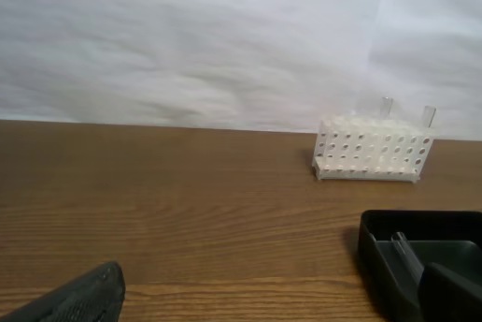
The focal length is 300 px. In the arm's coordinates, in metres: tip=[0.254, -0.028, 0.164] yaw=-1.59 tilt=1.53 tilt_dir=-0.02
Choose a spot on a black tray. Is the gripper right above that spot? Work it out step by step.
Black tray: pixel (467, 241)
Where the gripper would land: below the image
Gap right in the image ≈ 0.268 m
Gap up in the image ≈ 0.235 m
Image right, in the arm's axes = (cos(yaw), sin(yaw)) = (cos(-1.59), sin(-1.59)) = (-0.019, -1.000)
Image up, in the arm's axes = (-sin(yaw), cos(yaw)) = (1.000, -0.019)
Move = gap right × image right + gap up × image up = 0.268 × (-0.019, -1.000) + 0.235 × (1.000, -0.019) = (0.230, -0.272) m
New position = tip + move = (0.254, -0.028) + (0.230, -0.272) = (0.484, -0.300) m
Distance to move = √(0.230² + (-0.272)²) = 0.356 m
Lined up (within 0.02 m)? 0.356 ≥ 0.02, so no
